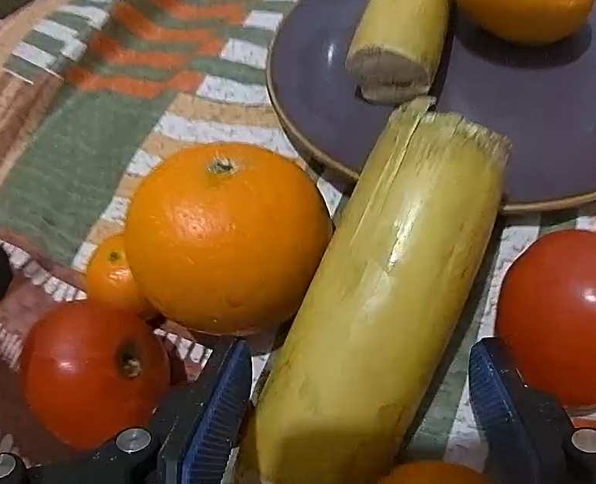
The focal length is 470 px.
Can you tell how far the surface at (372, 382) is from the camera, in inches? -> 4.0 in
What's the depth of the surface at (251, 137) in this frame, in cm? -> 19.7 cm
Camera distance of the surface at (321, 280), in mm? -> 114 mm
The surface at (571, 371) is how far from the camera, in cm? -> 9.2 cm
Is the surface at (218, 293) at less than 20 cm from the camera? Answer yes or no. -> yes
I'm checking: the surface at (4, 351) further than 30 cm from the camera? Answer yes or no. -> no
